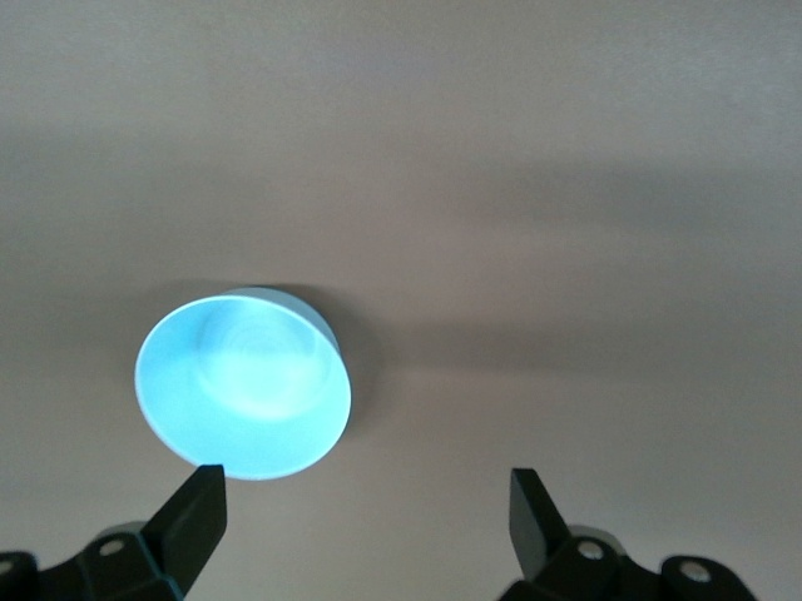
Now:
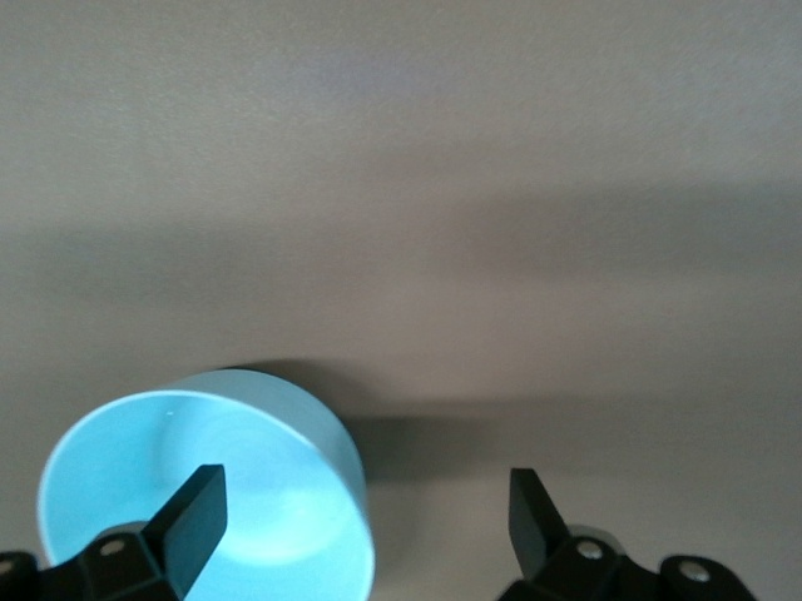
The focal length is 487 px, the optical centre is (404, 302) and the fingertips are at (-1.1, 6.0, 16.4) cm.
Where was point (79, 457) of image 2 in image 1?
[155, 342]
